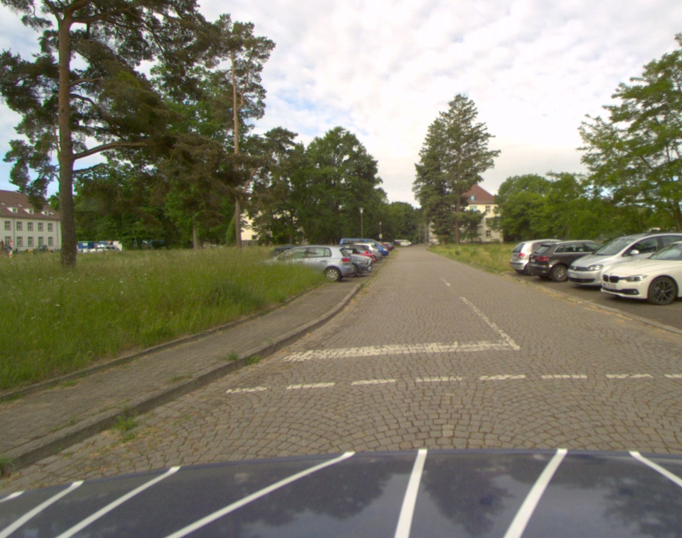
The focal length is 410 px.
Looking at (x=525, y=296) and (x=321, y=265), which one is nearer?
(x=525, y=296)

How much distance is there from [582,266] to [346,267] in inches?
342

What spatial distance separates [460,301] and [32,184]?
6539 centimetres

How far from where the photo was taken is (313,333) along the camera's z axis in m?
8.10

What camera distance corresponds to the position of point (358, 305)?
37.9 ft

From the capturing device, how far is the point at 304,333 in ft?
26.1

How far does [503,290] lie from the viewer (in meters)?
12.9

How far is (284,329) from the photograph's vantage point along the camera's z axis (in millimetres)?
8371

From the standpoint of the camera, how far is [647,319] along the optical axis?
7.58m

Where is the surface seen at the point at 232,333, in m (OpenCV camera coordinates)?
(-1.84, 1.16, 8.14)

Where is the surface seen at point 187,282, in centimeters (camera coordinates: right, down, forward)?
(-289, 24, 898)

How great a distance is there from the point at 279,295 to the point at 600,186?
1589 cm

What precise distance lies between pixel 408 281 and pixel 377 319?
7.89 metres

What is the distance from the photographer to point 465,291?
12847mm

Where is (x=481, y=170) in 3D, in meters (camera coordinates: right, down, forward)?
(26.47, -18.50, 72.83)

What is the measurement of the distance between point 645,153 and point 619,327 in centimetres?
1213

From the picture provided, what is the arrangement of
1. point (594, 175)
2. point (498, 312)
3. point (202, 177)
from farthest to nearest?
point (594, 175) → point (202, 177) → point (498, 312)

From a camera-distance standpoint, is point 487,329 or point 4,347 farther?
point 487,329

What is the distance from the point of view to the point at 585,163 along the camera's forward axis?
17.7 m

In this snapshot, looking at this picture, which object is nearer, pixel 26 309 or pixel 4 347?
pixel 4 347

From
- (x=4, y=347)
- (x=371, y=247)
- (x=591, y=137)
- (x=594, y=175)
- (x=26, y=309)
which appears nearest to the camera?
(x=4, y=347)

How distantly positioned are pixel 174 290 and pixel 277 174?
5707cm

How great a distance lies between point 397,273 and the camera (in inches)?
836
